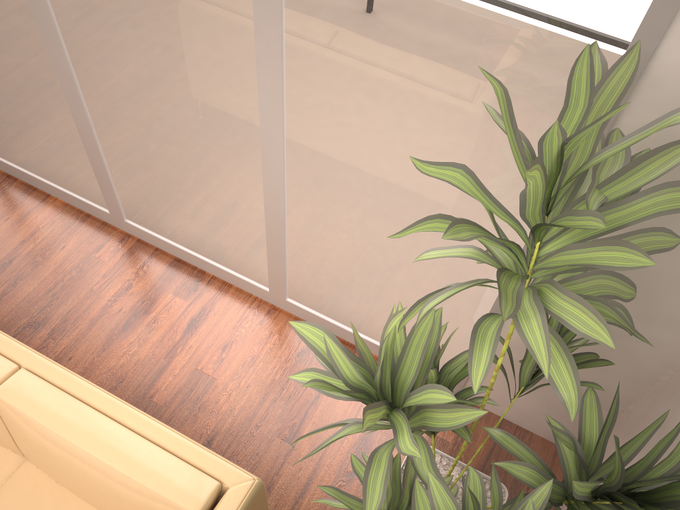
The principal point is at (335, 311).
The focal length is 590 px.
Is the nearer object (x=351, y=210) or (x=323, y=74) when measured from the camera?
(x=323, y=74)

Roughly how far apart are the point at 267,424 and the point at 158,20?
1720mm

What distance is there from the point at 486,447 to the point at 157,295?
72.3 inches

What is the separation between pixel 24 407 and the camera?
72.8 inches

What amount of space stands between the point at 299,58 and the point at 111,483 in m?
1.43

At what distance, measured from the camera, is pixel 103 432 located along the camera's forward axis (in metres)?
1.83

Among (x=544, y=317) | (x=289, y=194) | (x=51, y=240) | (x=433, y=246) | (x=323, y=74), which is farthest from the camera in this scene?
(x=51, y=240)

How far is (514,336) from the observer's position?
2.33 m

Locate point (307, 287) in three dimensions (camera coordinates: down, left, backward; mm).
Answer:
(-115, 134, -2803)

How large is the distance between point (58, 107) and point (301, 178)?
4.24 feet

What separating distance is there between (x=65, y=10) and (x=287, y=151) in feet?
3.20

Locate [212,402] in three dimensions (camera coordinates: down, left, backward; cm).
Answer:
(43, 59, -279)

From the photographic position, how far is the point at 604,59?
46.6 inches

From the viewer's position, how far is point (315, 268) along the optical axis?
2645 millimetres

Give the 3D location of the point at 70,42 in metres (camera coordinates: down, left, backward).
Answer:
(-1.05, 1.03, -2.29)

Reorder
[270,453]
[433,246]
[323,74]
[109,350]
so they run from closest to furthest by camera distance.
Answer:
[323,74], [433,246], [270,453], [109,350]

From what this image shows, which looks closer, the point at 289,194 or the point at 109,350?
the point at 289,194

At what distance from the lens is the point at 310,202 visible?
2.31 metres

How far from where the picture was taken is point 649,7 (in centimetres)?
126

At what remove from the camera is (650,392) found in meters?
2.19

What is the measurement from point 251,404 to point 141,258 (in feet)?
3.53

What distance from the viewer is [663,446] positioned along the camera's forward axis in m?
1.42

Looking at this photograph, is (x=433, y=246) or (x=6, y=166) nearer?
(x=433, y=246)
